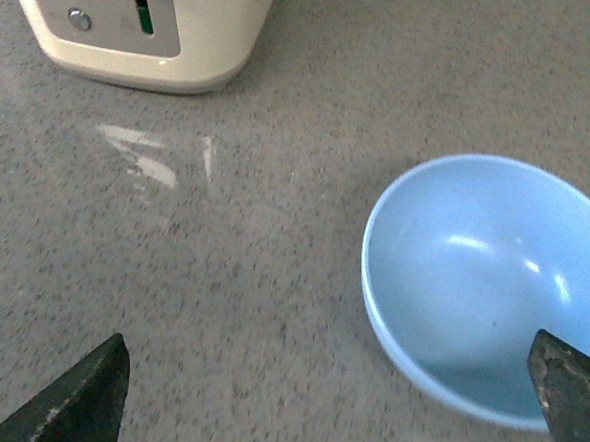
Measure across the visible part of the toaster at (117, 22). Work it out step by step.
Actual span: about 14.8 cm
Edge pixels: (29, 22), (264, 22)
Span in pixels = 264 - 29 = 235 px
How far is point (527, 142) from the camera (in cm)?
33.1
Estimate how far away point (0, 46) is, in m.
0.356
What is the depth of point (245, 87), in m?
0.344
